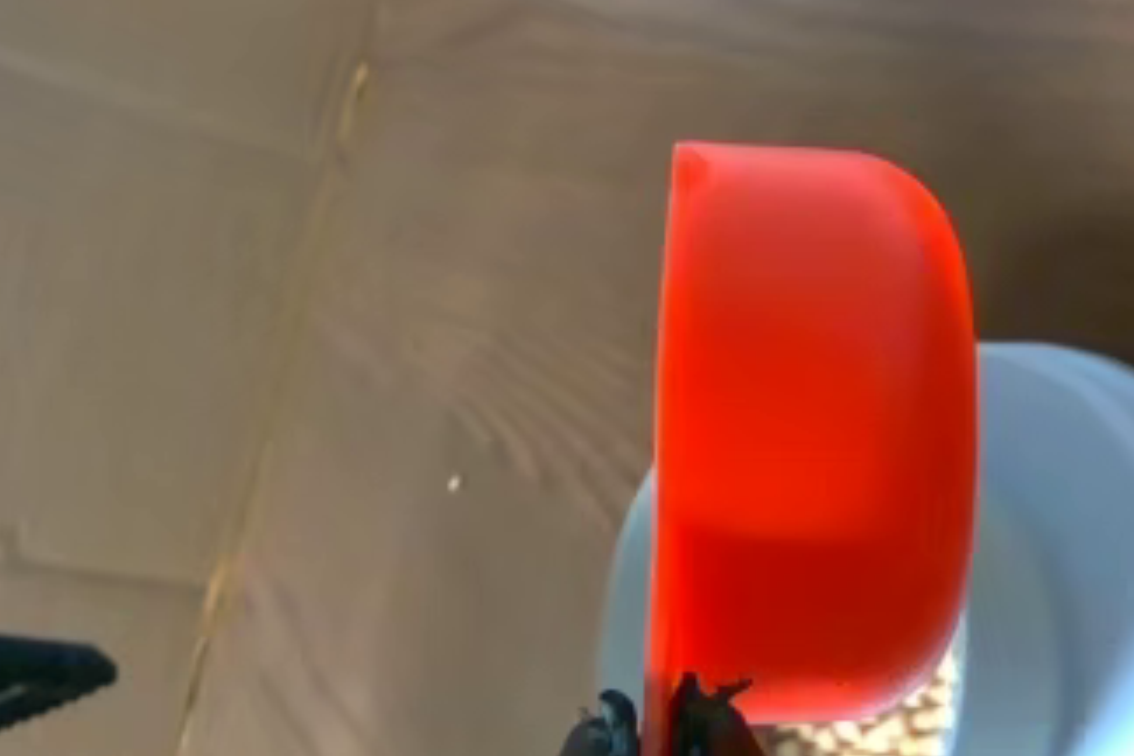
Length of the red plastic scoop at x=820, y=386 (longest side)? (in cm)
Maybe 6.3cm.
